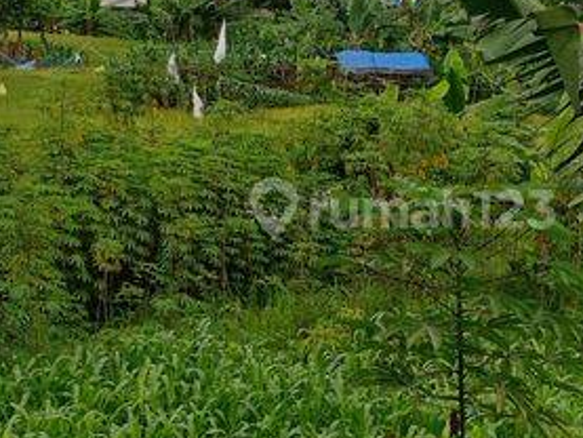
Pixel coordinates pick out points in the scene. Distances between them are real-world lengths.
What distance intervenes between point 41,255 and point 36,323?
0.41 meters

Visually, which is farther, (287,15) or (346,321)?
(287,15)

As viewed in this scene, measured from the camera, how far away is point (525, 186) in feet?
13.5

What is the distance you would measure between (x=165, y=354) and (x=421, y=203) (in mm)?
2528

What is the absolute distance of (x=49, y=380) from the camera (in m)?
6.13

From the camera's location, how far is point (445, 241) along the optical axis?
420cm

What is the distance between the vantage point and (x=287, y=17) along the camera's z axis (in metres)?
27.5

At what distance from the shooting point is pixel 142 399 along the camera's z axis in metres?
5.84

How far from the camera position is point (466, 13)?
4.19 m

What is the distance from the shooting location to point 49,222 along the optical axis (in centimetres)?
733

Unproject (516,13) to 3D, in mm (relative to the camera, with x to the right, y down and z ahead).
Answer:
(727, -663, 4056)

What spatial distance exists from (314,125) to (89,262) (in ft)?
8.21

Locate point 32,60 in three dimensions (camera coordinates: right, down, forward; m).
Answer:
(-6.00, -3.71, 30.23)

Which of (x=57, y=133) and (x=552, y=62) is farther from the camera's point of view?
(x=57, y=133)

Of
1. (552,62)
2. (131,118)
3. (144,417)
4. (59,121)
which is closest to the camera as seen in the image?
(552,62)

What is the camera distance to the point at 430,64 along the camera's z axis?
22256 millimetres

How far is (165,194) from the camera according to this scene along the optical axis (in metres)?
8.05

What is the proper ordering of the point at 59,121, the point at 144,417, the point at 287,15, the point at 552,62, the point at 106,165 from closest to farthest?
the point at 552,62
the point at 144,417
the point at 106,165
the point at 59,121
the point at 287,15

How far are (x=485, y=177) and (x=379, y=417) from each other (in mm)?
1404

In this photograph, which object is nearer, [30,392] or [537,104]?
[537,104]

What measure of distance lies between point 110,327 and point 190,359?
4.52 feet

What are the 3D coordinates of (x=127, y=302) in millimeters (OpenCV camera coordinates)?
(-1035, 527, 8196)

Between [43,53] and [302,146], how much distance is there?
22493mm
